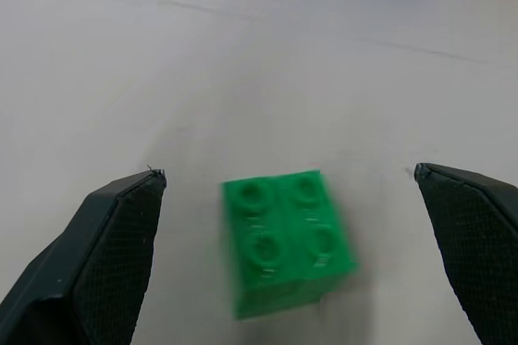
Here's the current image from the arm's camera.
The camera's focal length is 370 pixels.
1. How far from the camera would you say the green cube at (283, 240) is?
I'd say 4.0 inches.
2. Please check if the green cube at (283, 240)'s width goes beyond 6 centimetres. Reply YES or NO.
NO
